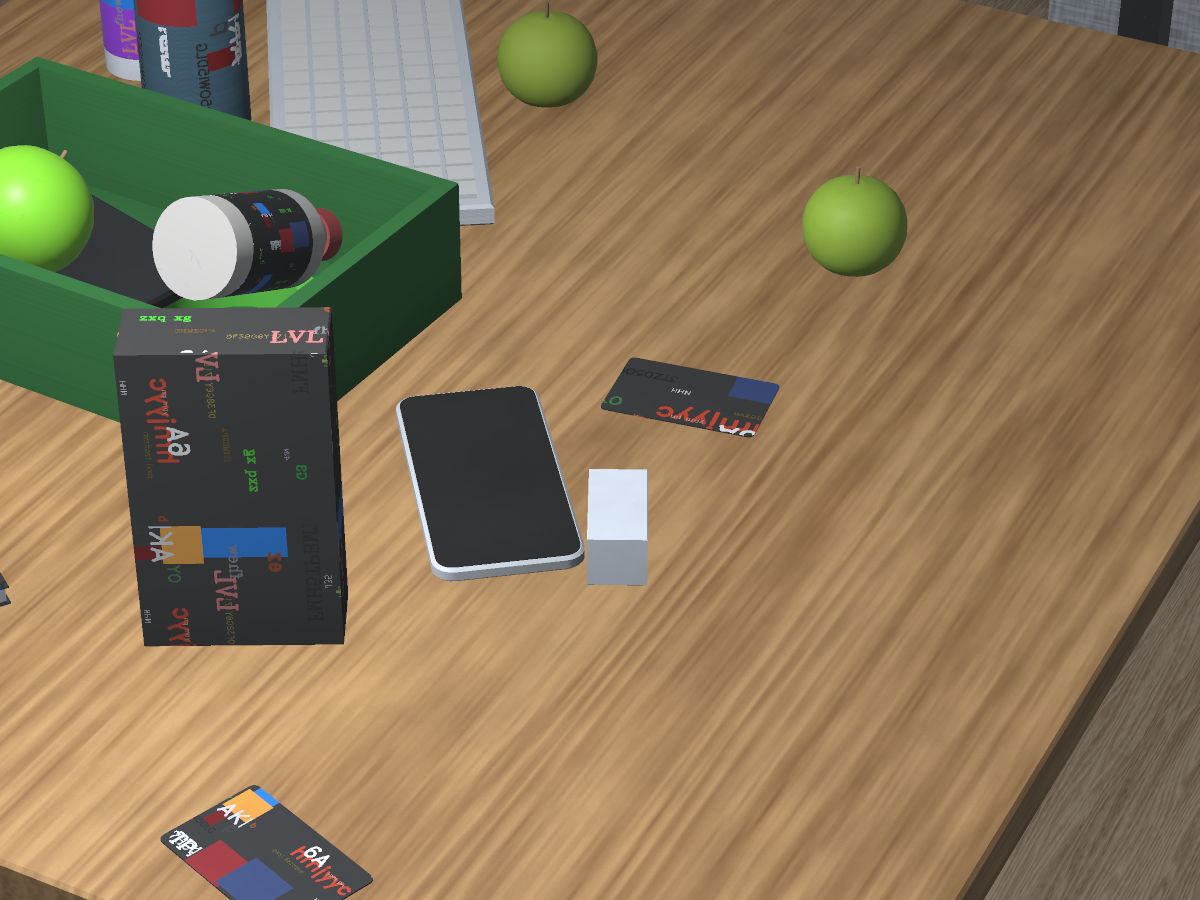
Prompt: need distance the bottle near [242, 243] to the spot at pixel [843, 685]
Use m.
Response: Approximately 0.41m.

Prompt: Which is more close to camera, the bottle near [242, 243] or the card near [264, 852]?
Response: The card.

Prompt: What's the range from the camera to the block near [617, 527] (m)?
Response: Approximately 1.45m.

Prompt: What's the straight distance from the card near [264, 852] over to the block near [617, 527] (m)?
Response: Approximately 0.26m.

